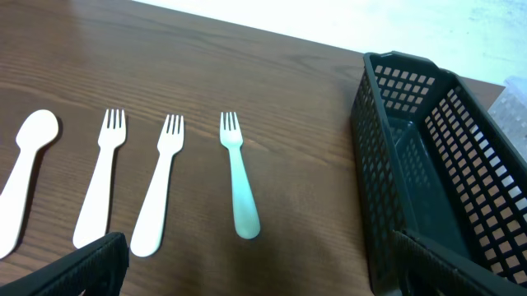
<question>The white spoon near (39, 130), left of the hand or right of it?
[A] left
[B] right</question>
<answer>A</answer>
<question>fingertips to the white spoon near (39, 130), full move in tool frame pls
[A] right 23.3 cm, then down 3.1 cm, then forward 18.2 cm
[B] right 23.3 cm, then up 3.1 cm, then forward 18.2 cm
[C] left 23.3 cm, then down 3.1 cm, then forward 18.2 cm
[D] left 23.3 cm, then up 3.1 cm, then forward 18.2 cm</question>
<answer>C</answer>
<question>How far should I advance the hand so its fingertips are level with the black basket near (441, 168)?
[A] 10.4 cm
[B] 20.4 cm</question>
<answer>B</answer>
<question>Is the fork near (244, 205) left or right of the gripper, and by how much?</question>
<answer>left 2.0 cm</answer>
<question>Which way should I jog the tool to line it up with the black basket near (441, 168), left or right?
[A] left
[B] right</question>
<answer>B</answer>
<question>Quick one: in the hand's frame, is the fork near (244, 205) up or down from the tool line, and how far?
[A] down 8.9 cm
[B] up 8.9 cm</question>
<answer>A</answer>
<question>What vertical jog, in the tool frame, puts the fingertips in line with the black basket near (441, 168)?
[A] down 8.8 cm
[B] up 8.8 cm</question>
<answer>A</answer>
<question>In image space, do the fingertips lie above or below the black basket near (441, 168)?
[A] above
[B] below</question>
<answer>B</answer>
